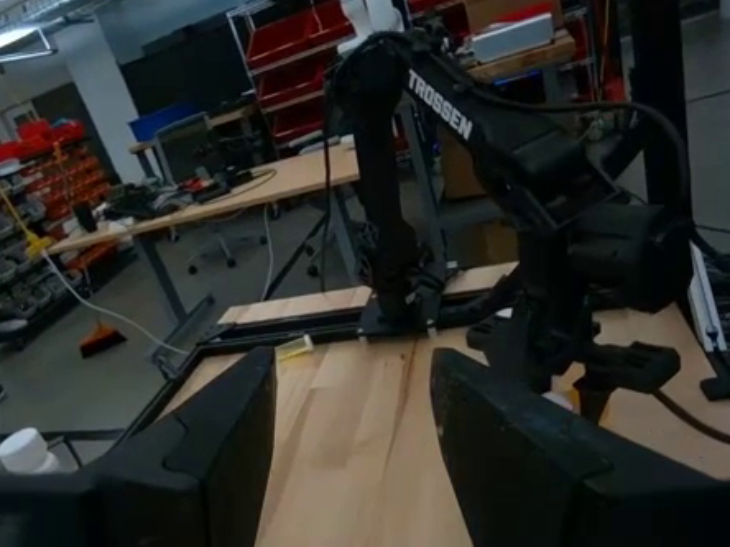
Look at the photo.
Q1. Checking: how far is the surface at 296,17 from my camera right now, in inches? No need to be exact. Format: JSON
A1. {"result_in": 144}

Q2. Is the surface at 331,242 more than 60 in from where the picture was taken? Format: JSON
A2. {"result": true}

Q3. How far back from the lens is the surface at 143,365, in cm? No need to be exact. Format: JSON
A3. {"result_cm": 282}

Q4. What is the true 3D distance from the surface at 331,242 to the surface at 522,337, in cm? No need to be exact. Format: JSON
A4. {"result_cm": 311}

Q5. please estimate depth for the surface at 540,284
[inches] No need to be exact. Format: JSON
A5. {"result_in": 19}

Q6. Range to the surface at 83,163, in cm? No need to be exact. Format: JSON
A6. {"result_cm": 428}

